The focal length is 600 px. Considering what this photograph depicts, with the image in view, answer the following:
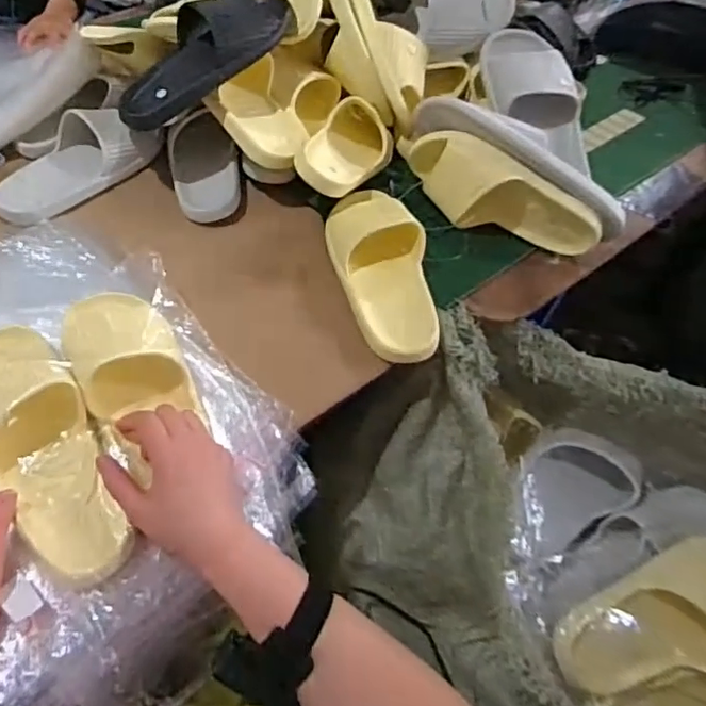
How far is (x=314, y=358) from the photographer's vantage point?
2.200ft

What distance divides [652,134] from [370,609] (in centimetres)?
98.1

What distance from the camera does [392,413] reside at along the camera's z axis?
2.501ft

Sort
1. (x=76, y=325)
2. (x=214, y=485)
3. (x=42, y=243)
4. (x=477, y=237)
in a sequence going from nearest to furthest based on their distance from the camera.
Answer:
(x=214, y=485)
(x=76, y=325)
(x=42, y=243)
(x=477, y=237)

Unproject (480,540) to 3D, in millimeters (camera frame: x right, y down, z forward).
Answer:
(130, 200, 758)

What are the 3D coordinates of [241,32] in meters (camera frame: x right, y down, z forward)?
(-0.141, -0.409, 0.703)

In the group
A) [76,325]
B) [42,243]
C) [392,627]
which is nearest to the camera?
[76,325]

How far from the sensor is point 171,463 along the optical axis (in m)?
0.500

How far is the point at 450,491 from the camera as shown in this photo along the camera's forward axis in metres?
0.760

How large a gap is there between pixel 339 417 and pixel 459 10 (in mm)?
634

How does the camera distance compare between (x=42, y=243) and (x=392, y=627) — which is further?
(x=392, y=627)

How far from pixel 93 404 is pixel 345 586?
0.371 metres

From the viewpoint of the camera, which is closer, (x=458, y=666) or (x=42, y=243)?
(x=42, y=243)

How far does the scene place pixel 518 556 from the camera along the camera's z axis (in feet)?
2.590

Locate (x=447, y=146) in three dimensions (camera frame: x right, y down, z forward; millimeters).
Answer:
(119, -272, 792)

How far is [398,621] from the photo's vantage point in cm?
74.7

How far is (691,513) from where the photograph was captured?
907 mm

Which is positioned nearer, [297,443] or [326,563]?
[297,443]

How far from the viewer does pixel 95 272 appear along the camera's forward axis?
0.655 m

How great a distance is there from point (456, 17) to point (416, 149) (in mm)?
252

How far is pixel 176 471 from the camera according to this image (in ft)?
1.637

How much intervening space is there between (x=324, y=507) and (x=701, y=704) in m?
0.436

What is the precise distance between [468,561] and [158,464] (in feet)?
1.273
